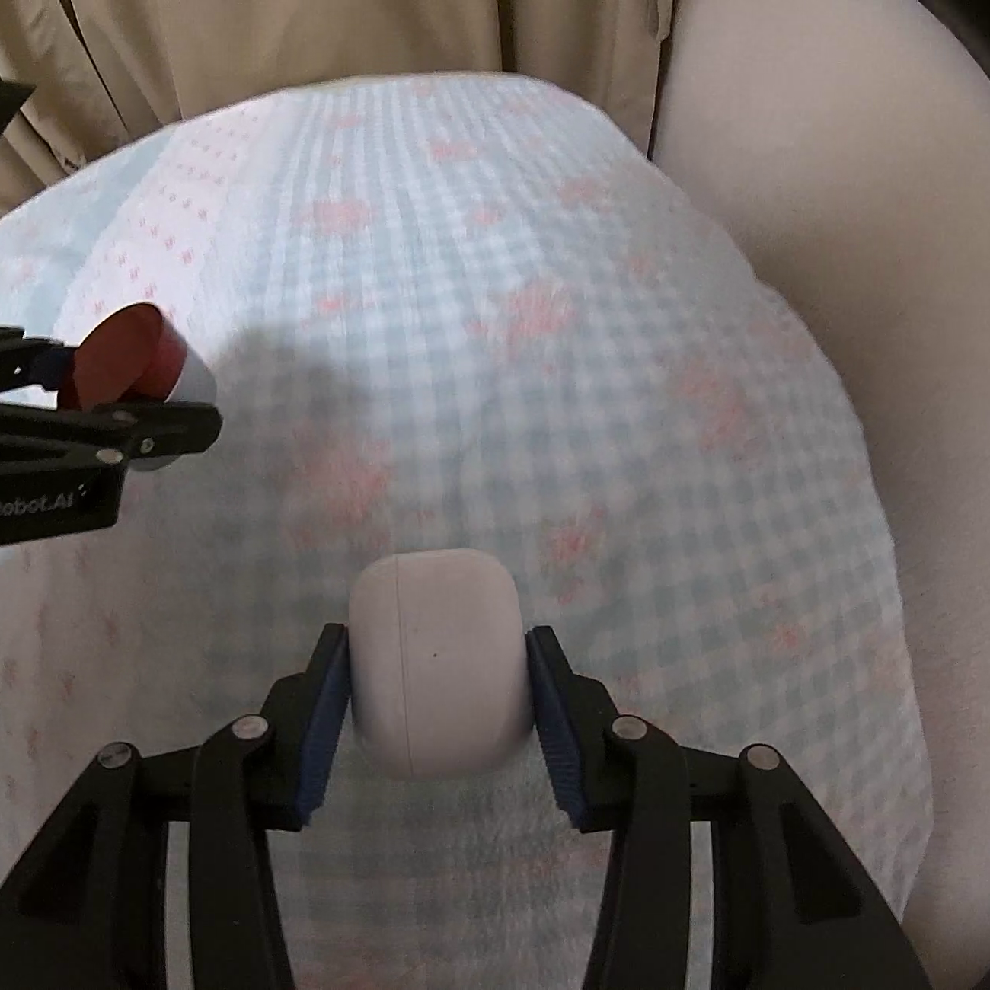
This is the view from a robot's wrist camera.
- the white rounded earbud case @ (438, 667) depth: 10.0 cm.
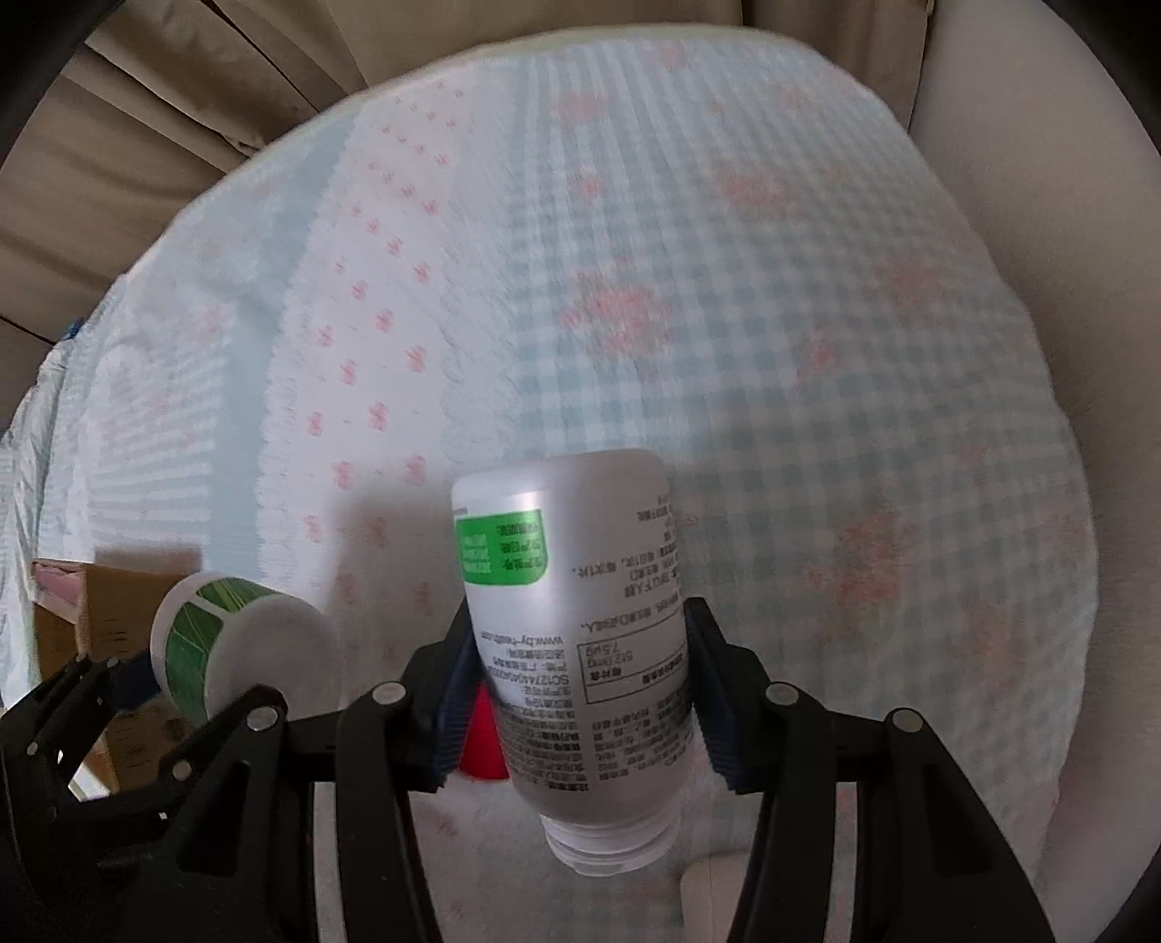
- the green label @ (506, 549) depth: 8.0 cm.
